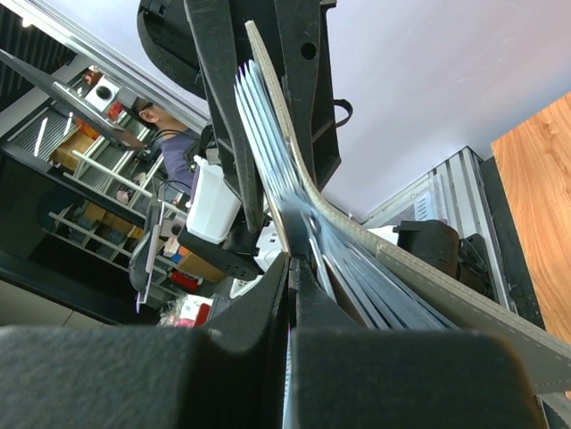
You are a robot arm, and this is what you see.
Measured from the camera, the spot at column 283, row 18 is 180 millimeters away.
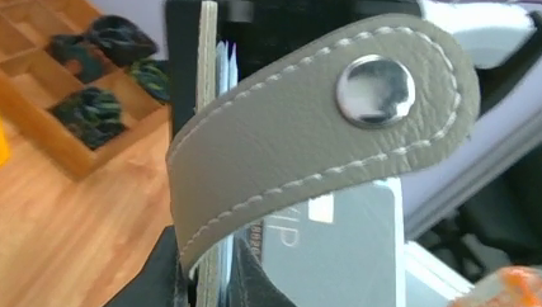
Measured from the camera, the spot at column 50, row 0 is 809 millimeters away.
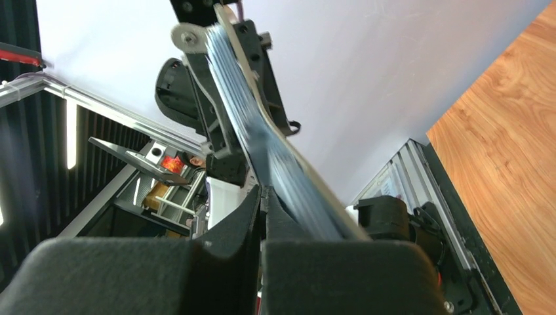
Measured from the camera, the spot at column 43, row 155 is 2888 millimeters away.
